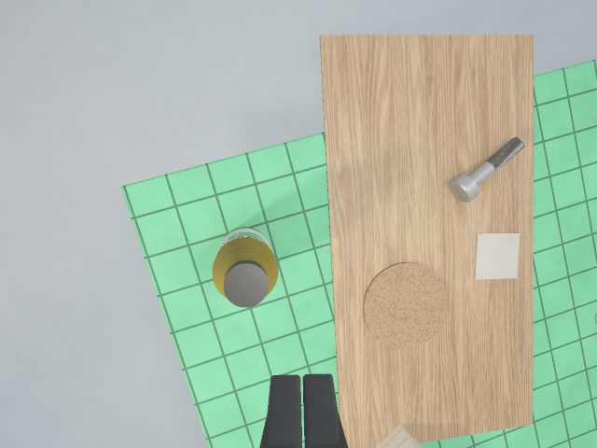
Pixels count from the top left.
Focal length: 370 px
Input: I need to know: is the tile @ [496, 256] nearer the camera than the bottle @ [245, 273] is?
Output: No
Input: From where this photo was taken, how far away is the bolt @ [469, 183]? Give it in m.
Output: It's 0.383 metres away.
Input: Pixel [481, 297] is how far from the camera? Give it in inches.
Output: Depth: 16.9 inches.
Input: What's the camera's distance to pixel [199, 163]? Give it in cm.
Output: Roughly 117.6 centimetres.
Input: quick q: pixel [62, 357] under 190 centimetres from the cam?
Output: Yes
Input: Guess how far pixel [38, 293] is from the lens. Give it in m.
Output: About 1.140 metres from the camera.
